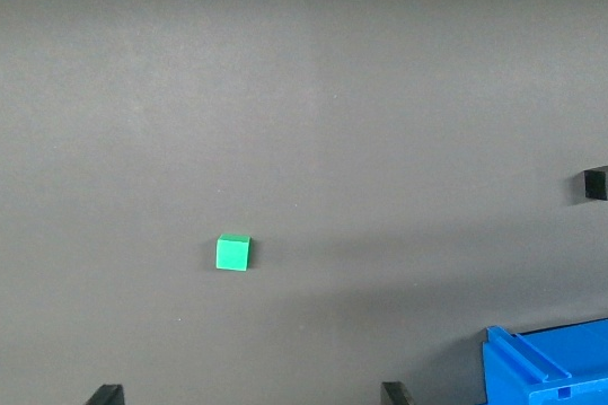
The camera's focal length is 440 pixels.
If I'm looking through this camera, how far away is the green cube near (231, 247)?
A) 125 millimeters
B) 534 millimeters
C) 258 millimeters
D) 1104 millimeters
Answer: B) 534 millimeters
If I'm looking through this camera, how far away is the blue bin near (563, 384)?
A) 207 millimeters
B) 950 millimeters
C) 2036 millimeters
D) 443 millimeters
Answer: D) 443 millimeters
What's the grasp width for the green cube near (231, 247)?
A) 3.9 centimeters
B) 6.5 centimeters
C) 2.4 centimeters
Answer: A) 3.9 centimeters
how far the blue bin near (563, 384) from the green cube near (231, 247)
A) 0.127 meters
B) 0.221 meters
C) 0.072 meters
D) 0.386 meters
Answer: D) 0.386 meters
